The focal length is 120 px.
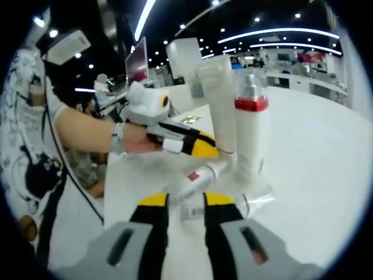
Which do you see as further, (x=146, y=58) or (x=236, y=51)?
(x=236, y=51)

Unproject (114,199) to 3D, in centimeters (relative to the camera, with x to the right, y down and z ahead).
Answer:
(-15.3, 12.7, 20.3)

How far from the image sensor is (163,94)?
211mm

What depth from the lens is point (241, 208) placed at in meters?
0.116

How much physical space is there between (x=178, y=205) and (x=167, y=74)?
16.956 ft

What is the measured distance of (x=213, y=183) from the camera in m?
0.193

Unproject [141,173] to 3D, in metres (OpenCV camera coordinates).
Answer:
(-0.104, 0.079, 0.262)

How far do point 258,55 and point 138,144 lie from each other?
602.8 cm

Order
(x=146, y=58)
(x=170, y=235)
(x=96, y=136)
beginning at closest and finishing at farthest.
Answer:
(x=170, y=235), (x=96, y=136), (x=146, y=58)

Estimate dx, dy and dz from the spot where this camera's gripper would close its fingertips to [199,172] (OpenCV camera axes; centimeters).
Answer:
(0.8, -0.3, 5.8)

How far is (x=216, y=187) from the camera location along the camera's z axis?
0.186 metres

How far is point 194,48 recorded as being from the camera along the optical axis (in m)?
3.369

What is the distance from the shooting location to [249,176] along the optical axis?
0.541 feet

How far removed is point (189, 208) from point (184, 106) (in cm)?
206.1

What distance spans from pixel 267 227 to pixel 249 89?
0.173 meters

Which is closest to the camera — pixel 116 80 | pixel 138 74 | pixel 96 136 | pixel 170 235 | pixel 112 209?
pixel 170 235

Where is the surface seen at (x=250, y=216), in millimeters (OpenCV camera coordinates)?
(86, 104, 123)

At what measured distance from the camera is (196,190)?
17.5 centimetres

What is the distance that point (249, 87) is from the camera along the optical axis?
114 millimetres

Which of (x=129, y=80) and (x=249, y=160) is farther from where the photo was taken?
(x=129, y=80)

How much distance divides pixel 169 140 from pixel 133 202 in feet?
0.452

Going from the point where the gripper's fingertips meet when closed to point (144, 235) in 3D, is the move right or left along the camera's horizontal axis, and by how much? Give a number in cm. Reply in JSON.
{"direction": "left", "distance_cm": 3.3}

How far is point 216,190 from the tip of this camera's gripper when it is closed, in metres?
0.071

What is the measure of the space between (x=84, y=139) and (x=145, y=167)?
0.165 m

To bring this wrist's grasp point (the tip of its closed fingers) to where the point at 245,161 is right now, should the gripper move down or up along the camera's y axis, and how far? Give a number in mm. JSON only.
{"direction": "up", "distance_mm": 24}

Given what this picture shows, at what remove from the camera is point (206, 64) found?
154mm

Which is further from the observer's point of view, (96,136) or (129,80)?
(129,80)
